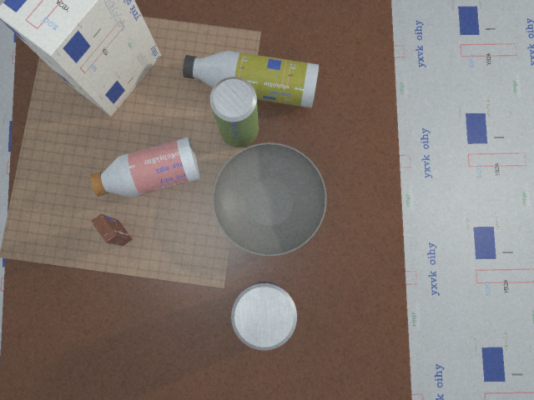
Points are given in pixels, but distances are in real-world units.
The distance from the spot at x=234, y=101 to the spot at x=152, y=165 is 14.4 centimetres.
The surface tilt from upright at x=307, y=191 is 58 deg.
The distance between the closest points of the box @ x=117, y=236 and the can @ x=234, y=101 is 17.7 centimetres.
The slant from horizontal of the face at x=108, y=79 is 90 deg.
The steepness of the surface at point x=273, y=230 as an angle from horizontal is 23 deg.
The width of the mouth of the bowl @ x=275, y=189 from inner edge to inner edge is 14.3 centimetres.
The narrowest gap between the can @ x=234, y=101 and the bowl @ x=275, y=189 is 1.0 centimetres.
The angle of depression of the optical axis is 82 deg.
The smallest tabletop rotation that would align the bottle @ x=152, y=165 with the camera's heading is 75 deg.
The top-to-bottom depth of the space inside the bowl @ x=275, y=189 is 3.7 centimetres.
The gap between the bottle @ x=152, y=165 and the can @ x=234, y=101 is 4.1 centimetres.
